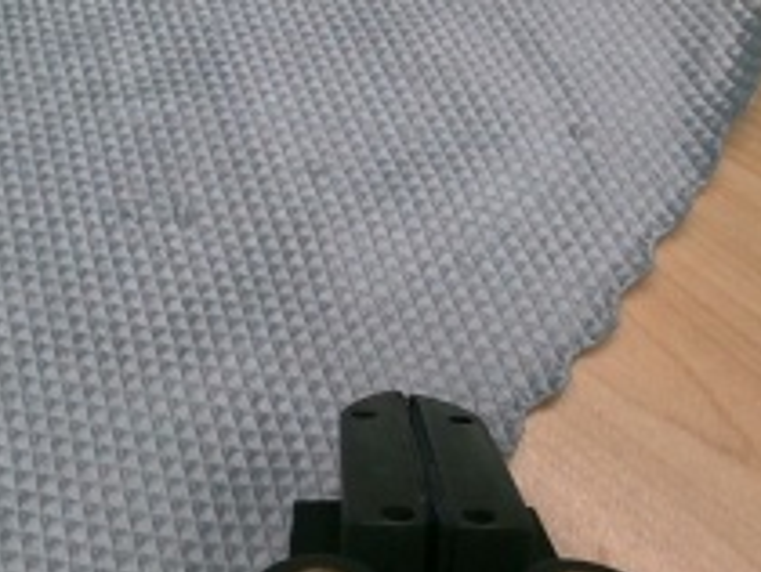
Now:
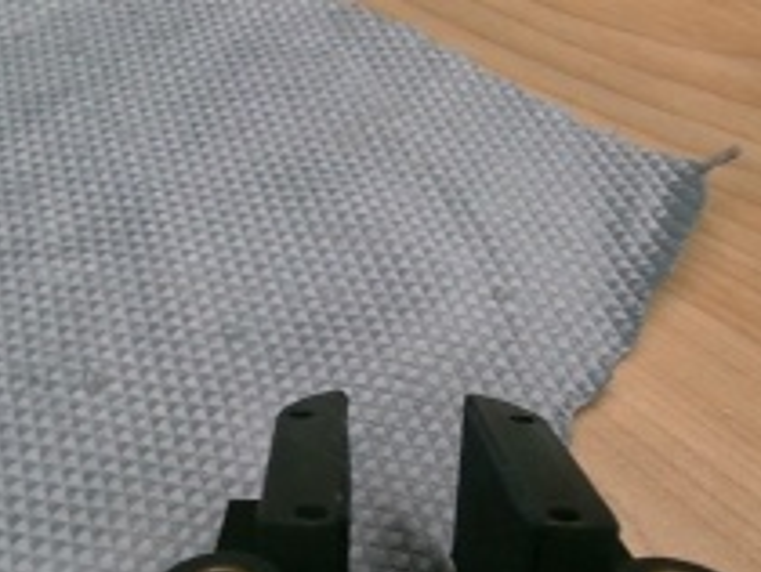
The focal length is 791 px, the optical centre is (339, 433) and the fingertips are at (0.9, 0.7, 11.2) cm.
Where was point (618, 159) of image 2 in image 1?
[690, 2]
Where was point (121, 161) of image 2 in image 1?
[189, 4]
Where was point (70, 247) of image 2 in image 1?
[147, 88]
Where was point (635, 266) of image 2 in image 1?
[712, 103]
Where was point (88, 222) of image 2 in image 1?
[162, 64]
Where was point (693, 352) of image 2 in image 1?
out of view
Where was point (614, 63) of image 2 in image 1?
out of view
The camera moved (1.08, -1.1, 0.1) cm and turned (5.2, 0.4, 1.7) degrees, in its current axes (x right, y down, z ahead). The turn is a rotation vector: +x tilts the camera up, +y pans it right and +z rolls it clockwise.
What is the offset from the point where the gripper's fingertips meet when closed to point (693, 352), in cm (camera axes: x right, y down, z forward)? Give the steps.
Match in image 1: out of view, so can't triangulate
Depth by eye ≈ 13.9 cm
Right of the camera = (x - centre x) * depth / focal length = (693 - 339) * 13.9 / 791 = 6.2 cm
Down from the camera = (y - centre y) * depth / focal length = (352 - 433) * 13.9 / 791 = -1.4 cm
Offset = (right, down, depth) - fingertips = (6.2, -1.4, 13.9) - (0.9, 0.7, 11.2) = (5.3, -2.1, 2.7) cm
Would closing now pinch that exact spot? no
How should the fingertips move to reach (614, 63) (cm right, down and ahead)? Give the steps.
Match in image 1: out of view, so can't triangulate
Depth by eye ≈ 17.7 cm
Right of the camera = (x - centre x) * depth / focal length = (614 - 339) * 17.7 / 791 = 6.2 cm
Down from the camera = (y - centre y) * depth / focal length = (63 - 433) * 17.7 / 791 = -8.3 cm
Offset = (right, down, depth) - fingertips = (6.2, -8.3, 17.7) - (0.9, 0.7, 11.2) = (5.3, -9.0, 6.5) cm
Would closing now pinch that exact spot? no
